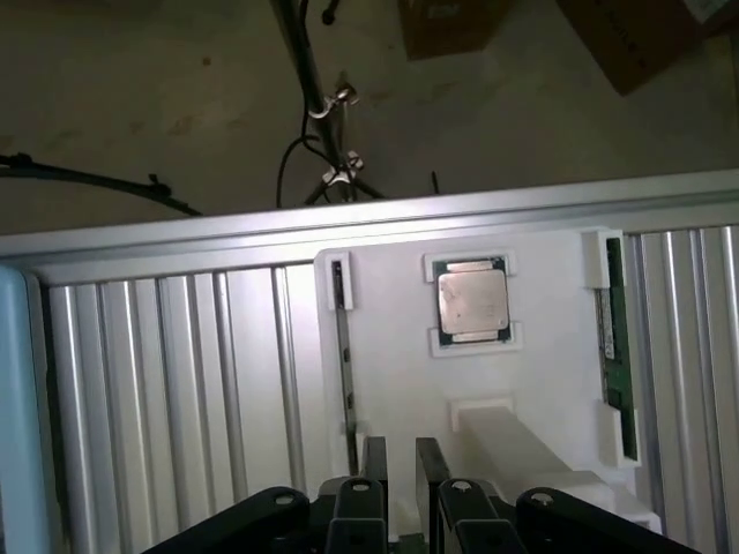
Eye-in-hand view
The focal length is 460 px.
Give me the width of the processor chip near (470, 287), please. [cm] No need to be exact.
4
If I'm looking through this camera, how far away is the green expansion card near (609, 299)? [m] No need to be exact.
0.28
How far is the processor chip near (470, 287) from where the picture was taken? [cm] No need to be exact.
28
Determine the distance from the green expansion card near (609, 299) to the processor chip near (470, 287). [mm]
85
